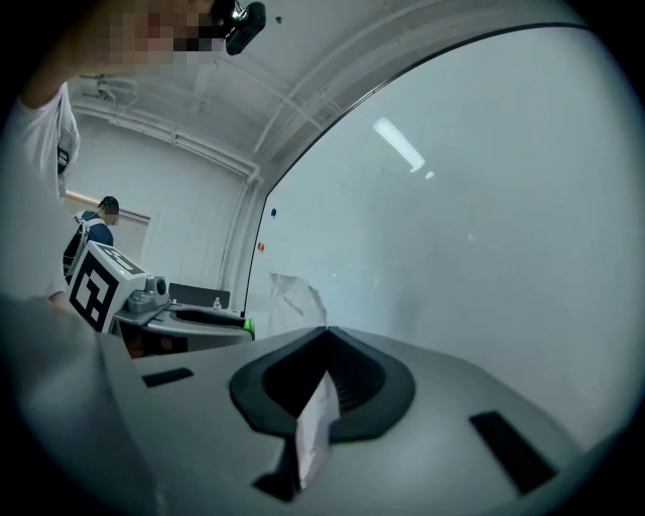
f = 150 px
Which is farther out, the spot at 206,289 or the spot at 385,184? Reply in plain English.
I think the spot at 206,289.
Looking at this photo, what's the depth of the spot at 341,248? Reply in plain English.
Around 8.0 inches.
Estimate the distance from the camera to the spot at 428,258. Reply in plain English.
The spot at 428,258 sits about 4.5 inches away.
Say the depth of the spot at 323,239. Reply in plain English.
I'd say 9.4 inches.
